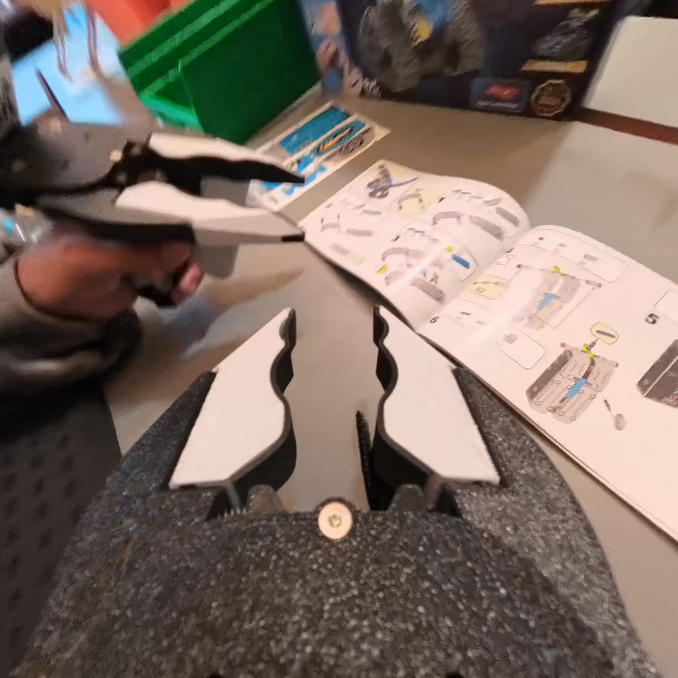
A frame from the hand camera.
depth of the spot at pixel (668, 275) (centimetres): 18.6
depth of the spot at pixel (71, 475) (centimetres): 21.1
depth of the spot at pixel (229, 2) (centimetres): 45.3
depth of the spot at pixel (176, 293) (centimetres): 23.7
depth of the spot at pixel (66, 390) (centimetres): 25.4
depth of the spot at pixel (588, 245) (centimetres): 19.4
